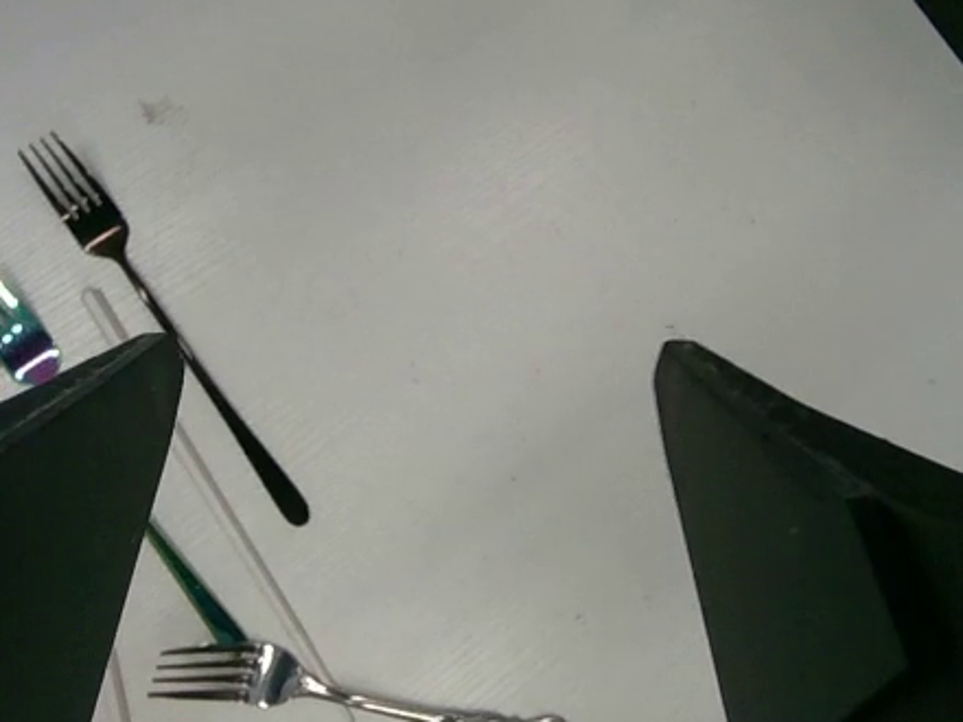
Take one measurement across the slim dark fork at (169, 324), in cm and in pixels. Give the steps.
Real size ~ 21.6 cm
Endpoints: (39, 142), (307, 518)
Apparent size = sqrt((307 - 39)**2 + (518 - 142)**2) = 462 px
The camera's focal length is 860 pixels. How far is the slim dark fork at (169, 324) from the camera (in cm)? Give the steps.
Depth = focal length * real size / apparent size = 860 * 21.6 / 462 = 40.2 cm
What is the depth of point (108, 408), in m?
0.121
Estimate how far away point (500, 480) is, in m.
0.414
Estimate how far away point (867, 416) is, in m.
0.447
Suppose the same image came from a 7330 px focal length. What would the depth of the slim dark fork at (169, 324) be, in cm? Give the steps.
Depth = focal length * real size / apparent size = 7330 * 21.6 / 462 = 342.7 cm
